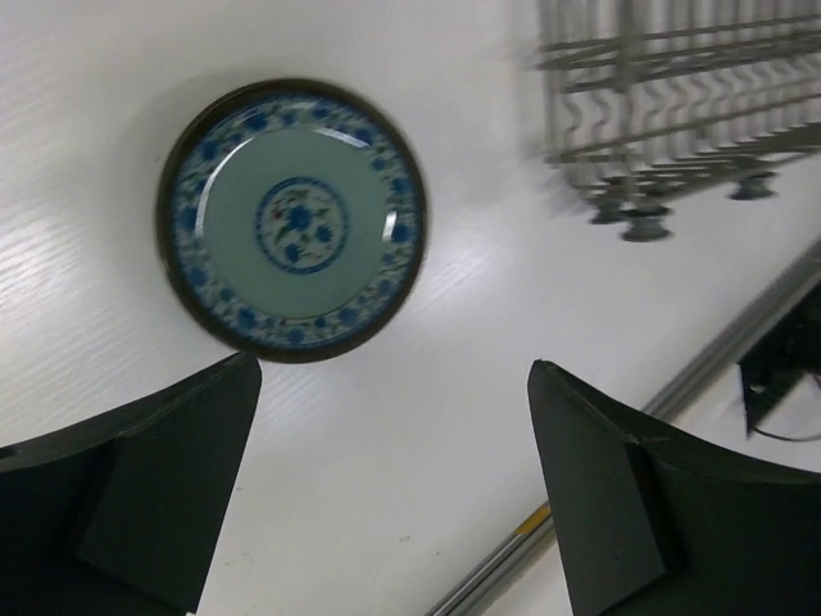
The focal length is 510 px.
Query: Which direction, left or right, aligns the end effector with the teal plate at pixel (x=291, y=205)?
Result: left
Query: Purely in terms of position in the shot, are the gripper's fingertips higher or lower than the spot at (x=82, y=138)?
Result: lower
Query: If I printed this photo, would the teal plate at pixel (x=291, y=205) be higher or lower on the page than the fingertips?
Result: higher
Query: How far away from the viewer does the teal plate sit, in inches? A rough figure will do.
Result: 11in
